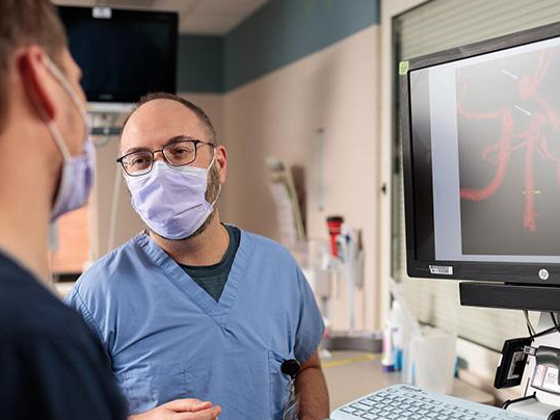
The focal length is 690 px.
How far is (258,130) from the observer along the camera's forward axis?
381cm

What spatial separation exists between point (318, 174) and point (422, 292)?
926 millimetres

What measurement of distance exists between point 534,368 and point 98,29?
2471 mm

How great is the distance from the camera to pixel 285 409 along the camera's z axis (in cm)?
137

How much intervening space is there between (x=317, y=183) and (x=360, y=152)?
16.7 inches

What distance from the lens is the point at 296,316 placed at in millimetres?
1461

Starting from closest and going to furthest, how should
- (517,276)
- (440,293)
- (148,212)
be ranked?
(517,276)
(148,212)
(440,293)

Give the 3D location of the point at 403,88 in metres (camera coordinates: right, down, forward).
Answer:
(0.23, -0.22, 1.26)

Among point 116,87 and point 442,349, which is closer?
point 442,349

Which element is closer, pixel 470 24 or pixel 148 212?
pixel 148 212

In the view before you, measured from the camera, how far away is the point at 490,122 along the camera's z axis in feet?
3.78

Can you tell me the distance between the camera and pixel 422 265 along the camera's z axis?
1.25 m

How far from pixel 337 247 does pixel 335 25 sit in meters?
0.92

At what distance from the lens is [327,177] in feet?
9.43

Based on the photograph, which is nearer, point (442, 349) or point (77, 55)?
point (442, 349)

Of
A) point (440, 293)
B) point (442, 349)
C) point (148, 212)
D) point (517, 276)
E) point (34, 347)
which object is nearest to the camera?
point (34, 347)

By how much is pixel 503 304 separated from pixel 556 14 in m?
0.83

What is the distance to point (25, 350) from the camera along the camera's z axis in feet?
1.68

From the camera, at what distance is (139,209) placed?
1.39 m

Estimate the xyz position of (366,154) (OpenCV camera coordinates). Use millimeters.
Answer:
(316, -204, 2525)

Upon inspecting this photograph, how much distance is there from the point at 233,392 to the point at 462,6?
130 cm

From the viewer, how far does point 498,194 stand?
45.3 inches

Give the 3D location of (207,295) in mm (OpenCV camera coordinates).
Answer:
(-143, 168, 1343)
